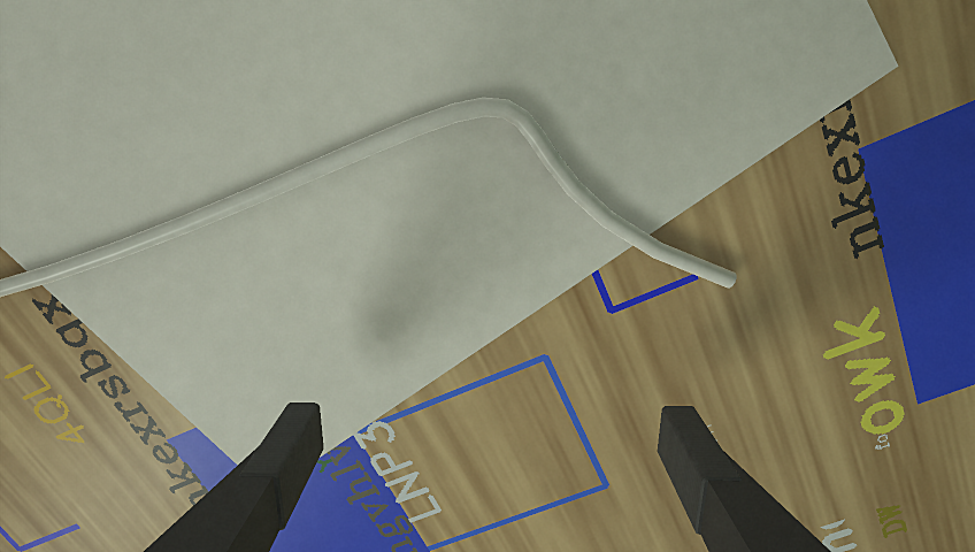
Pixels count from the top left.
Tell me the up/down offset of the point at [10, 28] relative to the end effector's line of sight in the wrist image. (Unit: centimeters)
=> Up by 11.2 centimeters.
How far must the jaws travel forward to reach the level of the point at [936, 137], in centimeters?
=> 2.1 centimeters.
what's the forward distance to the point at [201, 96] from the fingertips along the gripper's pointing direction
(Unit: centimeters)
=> 2.0 centimeters.
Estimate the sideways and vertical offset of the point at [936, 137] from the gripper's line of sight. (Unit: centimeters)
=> Right by 12.7 centimeters and up by 8.3 centimeters.
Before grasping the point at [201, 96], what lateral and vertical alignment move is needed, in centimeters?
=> Left by 8.1 centimeters and up by 9.4 centimeters.
